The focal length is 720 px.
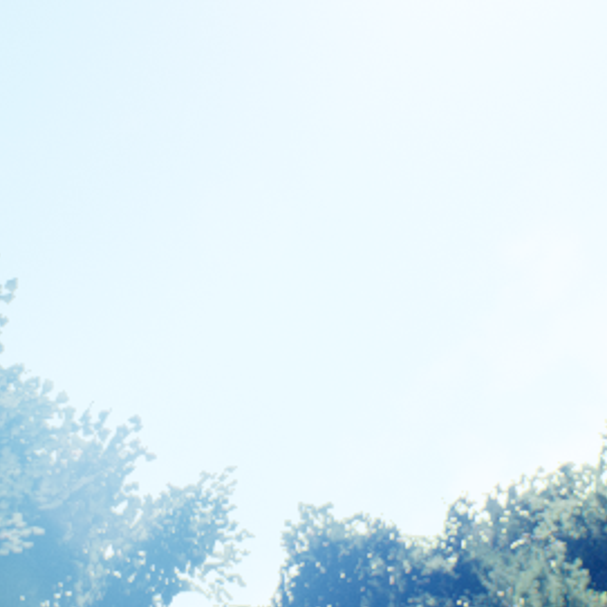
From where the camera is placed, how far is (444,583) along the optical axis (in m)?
50.5

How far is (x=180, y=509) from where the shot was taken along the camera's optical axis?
3068 cm

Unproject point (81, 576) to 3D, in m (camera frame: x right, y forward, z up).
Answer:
(-9.67, 29.21, -11.88)

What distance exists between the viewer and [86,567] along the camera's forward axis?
2965 centimetres

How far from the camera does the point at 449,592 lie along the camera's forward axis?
178 feet

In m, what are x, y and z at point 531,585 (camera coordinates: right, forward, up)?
(13.33, 45.69, -17.32)

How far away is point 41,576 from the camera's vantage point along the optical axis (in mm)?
26707

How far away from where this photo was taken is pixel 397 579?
51302 millimetres

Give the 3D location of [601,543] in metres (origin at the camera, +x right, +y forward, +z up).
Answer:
(31.66, 84.39, -26.76)

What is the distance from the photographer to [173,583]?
104 feet

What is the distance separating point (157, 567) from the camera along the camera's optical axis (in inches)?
1206

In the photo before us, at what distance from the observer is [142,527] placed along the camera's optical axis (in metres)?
30.9
